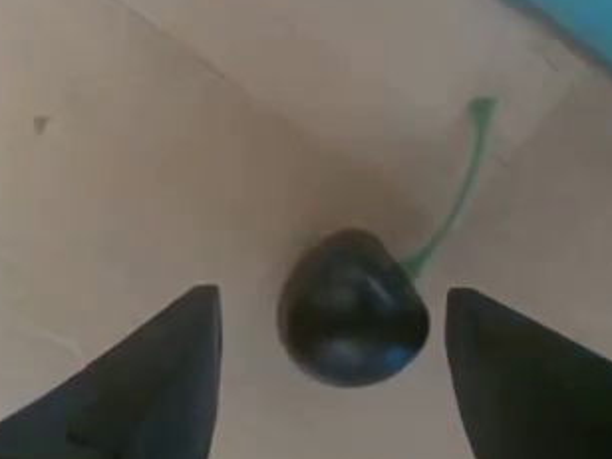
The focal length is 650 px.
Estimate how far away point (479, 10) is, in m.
0.11
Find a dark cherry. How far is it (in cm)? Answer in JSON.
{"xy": [352, 310], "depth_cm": 10.6}
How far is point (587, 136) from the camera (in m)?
0.11
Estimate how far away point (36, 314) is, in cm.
12.1
